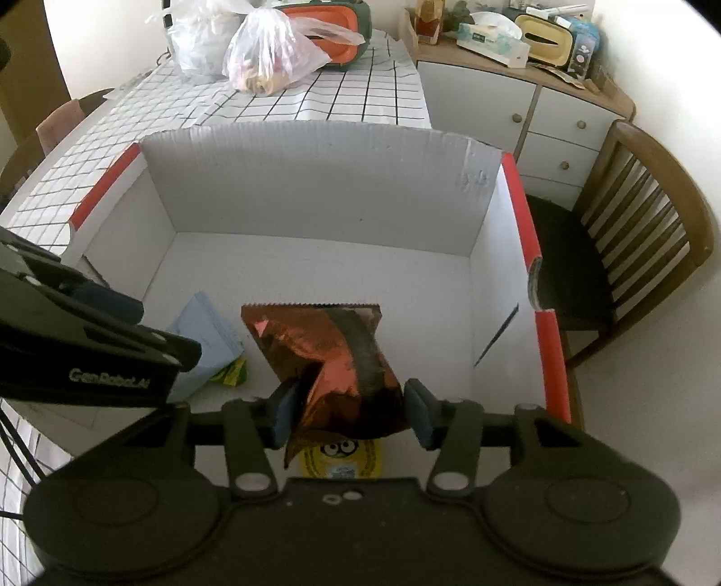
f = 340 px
In this picture, how far from the camera is the spot at (90, 421)?
Answer: 18.2 cm
Quick one: depth of the spot at (614, 351)?
Answer: 68.8 cm
what's the real distance the spot at (614, 351) to the spot at (447, 275)
Answer: 76.4 cm
Which is nearer to the camera, would you say: the spot at (605, 413) or the spot at (220, 67)?
Answer: the spot at (220, 67)
what is distance of the spot at (447, 275) to the camera
Answer: 25.6 cm
Would you say the spot at (223, 55) lies more than 27 cm from where the camera is? Yes or no?
Answer: yes
Depth estimate for the spot at (487, 137), please.
Answer: 68.8 cm
